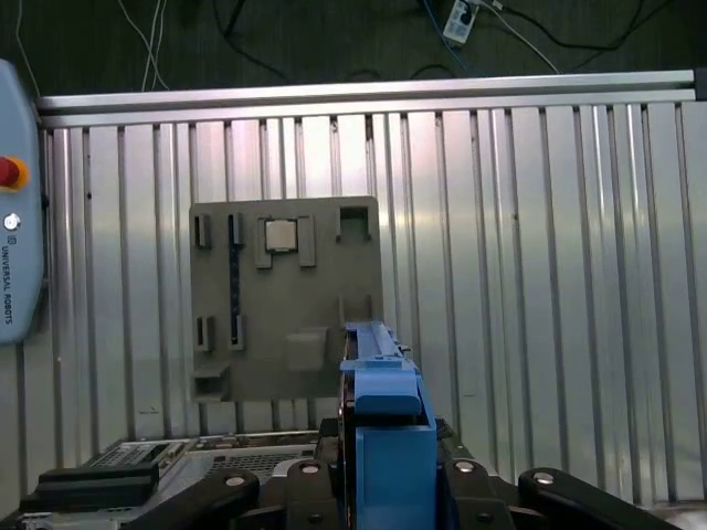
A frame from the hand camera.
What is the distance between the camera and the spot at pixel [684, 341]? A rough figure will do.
Around 0.49 m.
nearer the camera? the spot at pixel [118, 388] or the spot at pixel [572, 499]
The spot at pixel [572, 499].
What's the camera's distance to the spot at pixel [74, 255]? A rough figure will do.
Around 0.48 m.
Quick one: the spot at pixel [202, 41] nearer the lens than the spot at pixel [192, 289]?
No.
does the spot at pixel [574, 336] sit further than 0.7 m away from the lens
No.
